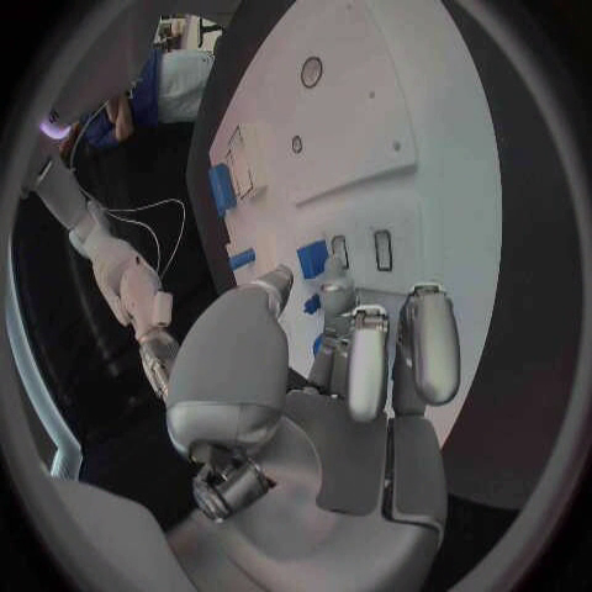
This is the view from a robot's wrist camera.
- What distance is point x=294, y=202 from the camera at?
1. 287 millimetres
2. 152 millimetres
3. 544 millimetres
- 2.
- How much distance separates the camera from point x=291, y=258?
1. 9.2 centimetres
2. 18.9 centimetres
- 2.
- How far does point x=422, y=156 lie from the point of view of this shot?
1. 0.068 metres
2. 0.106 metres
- 1.
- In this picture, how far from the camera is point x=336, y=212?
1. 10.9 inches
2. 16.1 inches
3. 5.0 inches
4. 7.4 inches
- 3.
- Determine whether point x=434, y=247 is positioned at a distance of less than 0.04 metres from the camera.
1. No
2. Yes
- 1.
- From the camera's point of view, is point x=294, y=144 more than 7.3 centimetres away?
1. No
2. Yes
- 2.
